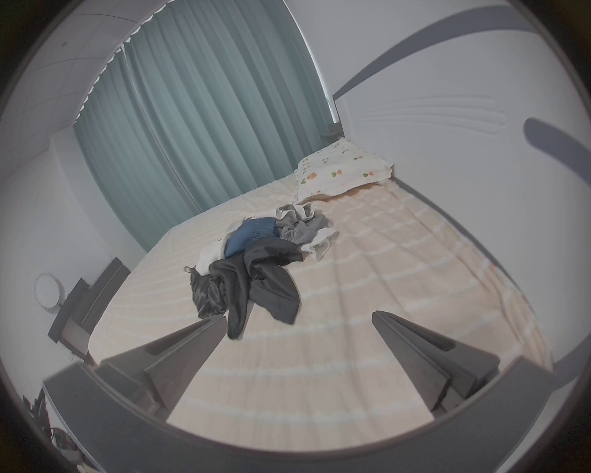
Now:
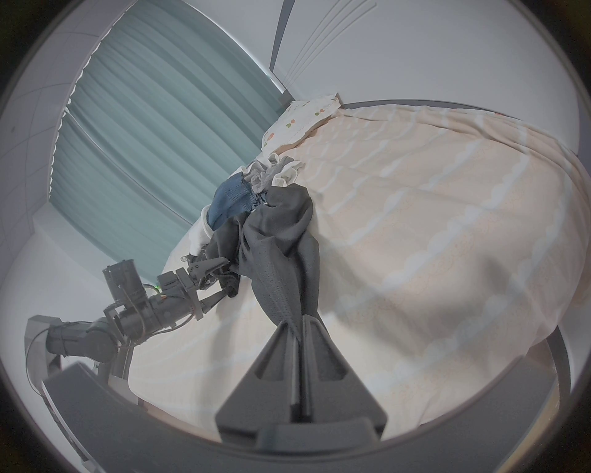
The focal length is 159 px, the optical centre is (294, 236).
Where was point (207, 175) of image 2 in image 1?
[232, 171]
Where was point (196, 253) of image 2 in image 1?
[201, 273]
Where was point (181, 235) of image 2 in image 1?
[186, 216]
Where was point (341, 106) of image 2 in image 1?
[391, 178]
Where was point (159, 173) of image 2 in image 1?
[187, 150]
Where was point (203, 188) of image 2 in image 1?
[224, 181]
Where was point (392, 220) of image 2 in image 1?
[395, 365]
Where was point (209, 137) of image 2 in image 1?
[248, 136]
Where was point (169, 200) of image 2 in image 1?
[187, 179]
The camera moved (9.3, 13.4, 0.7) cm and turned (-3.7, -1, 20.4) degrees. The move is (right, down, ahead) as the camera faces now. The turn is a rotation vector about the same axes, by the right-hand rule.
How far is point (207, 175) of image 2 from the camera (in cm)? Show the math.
Same point in image 1: (232, 171)
Lens distortion: too large to triangulate
Depth by eye ≈ 147.0 cm
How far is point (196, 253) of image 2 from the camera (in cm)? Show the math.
Same point in image 1: (201, 273)
Lens distortion: too large to triangulate
Depth by eye ≈ 48.6 cm
